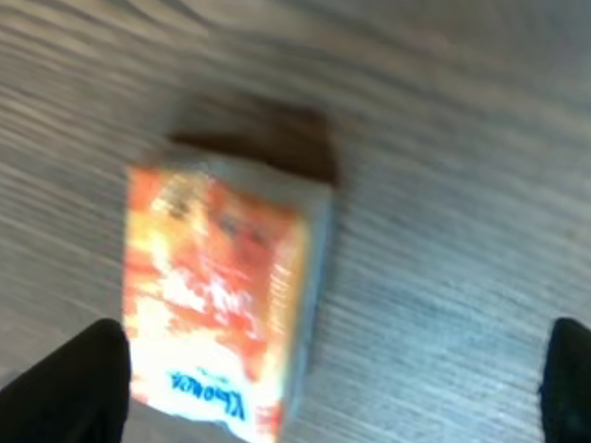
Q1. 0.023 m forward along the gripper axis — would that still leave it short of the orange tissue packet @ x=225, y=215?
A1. yes

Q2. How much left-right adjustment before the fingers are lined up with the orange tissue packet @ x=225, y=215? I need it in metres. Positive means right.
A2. -0.024

